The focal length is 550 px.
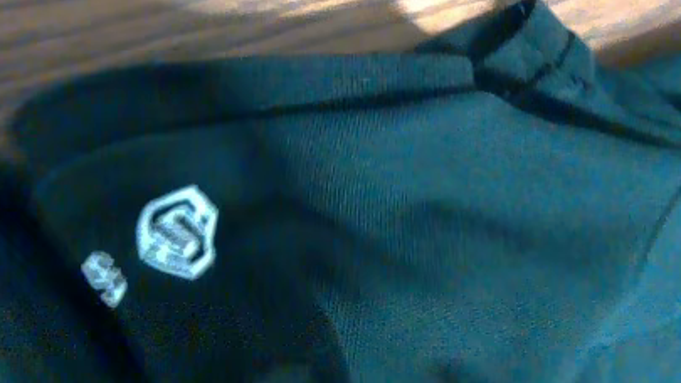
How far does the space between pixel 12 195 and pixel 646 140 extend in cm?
15.7

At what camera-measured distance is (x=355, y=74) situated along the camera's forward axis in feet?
0.414

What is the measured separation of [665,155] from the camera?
148 mm

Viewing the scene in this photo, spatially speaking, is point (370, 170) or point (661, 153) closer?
point (370, 170)

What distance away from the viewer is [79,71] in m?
0.121

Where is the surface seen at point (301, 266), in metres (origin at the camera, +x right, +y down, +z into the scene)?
(-0.008, 0.016, 0.120)

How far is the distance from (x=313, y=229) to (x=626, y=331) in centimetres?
14.4

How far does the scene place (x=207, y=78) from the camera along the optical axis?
0.119m

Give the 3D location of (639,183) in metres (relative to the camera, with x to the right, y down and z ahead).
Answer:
(0.083, -0.002, 0.146)

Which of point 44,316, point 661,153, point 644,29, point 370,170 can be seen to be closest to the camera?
point 44,316

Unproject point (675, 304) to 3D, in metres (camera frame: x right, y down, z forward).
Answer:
(0.133, 0.045, 0.210)

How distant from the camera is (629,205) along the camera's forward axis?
0.146m

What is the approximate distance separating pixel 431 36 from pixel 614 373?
146 mm

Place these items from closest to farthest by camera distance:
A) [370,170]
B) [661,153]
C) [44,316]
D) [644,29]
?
[44,316], [370,170], [661,153], [644,29]

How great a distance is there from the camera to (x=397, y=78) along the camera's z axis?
12.8cm

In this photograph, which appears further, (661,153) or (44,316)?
(661,153)

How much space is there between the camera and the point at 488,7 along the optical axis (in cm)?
16.3

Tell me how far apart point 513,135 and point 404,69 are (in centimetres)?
3.2

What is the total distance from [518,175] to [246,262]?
0.071 m

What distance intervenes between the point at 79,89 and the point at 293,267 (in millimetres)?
60

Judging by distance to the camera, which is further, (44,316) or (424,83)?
(424,83)

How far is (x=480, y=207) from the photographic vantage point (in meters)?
0.136

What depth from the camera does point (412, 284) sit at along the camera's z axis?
5.07 inches
